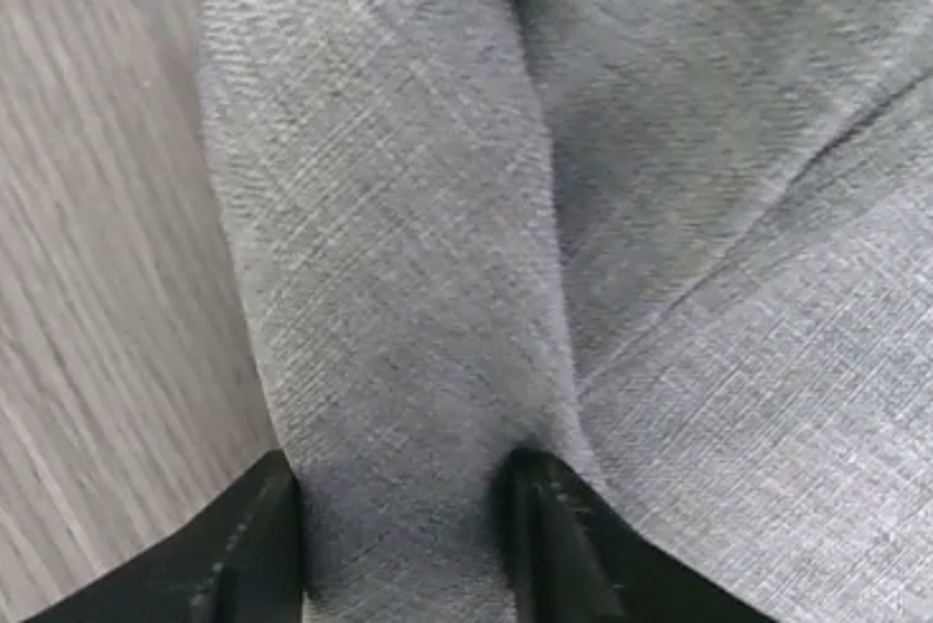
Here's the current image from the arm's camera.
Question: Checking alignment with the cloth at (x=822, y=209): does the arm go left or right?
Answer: Right

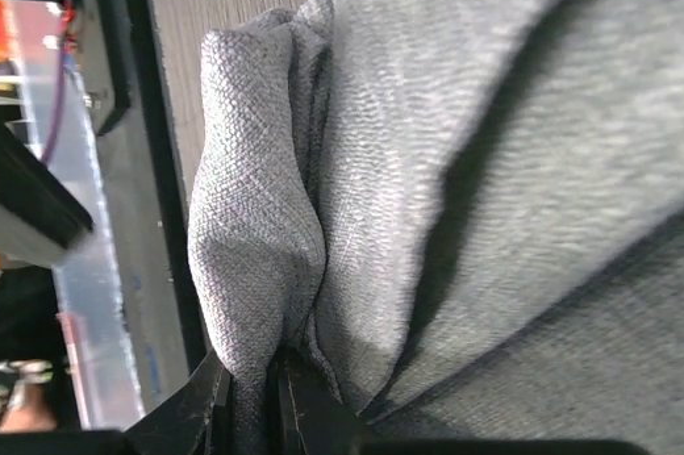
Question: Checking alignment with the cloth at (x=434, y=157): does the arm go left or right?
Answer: Right

